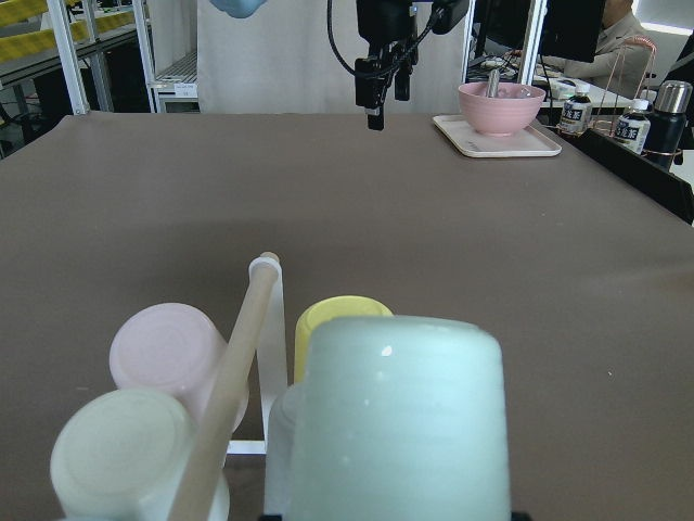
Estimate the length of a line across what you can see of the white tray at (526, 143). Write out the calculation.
Actual size ≈ 25.5 cm
Edge pixels: (444, 132), (559, 150)
Apparent size = √((559 − 444)² + (150 − 132)²) = 116 px
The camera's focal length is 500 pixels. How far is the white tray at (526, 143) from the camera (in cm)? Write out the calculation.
Distance from the camera = focal length × actual size / apparent size = 500 × 25.5 / 116 = 109.9 cm
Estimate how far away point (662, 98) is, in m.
1.030
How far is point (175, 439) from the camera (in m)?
0.211
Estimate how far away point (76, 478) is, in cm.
19.9
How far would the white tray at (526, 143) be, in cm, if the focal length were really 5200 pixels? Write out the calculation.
Distance from the camera = focal length × actual size / apparent size = 5200 × 25.5 / 116 = 1143.1 cm
